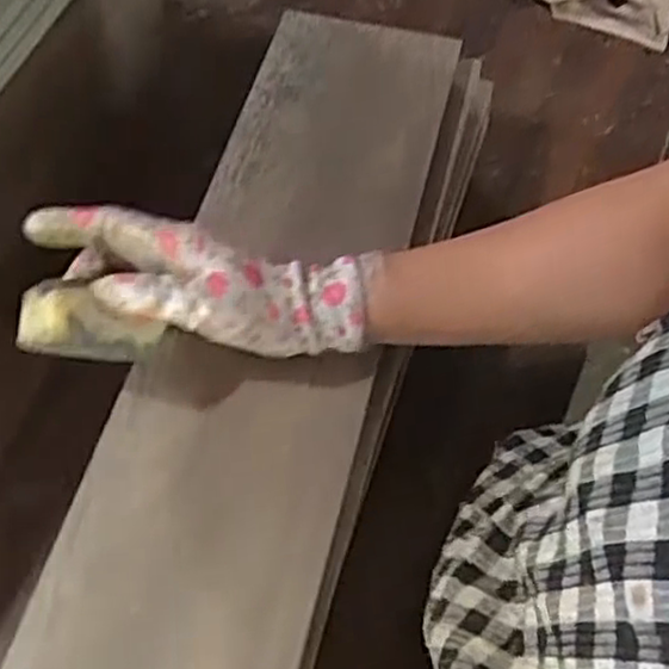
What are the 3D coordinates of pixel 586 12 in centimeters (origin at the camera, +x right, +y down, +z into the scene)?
(21.4, -27.3, 77.0)

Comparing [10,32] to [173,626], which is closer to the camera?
[173,626]

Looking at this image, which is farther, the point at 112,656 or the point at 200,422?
the point at 200,422

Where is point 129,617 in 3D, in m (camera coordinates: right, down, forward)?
(-0.101, 0.139, 0.397)

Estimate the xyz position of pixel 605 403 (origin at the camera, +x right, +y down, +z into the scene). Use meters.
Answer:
(0.103, 0.027, 0.329)

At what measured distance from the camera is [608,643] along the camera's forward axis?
27.7cm

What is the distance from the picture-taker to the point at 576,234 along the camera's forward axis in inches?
17.36

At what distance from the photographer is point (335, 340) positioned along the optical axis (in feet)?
1.500

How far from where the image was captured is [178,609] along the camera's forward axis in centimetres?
40.3

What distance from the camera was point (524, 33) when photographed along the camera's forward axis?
780 mm

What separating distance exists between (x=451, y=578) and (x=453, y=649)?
1.77 inches

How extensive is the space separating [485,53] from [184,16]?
10.39 inches

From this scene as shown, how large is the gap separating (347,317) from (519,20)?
0.458m

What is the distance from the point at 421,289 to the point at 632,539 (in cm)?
20.2

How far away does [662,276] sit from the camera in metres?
0.441

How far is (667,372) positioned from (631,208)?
0.165 metres

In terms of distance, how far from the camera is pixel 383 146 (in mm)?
590

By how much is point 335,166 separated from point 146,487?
258 mm

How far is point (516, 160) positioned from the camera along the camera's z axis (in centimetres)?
69.8

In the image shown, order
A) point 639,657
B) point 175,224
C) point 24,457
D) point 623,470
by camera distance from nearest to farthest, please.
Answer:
point 639,657 → point 623,470 → point 175,224 → point 24,457

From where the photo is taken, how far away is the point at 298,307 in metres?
0.443

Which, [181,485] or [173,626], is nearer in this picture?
[173,626]

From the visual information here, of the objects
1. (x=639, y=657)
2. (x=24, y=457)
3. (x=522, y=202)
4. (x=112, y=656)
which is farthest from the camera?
(x=522, y=202)
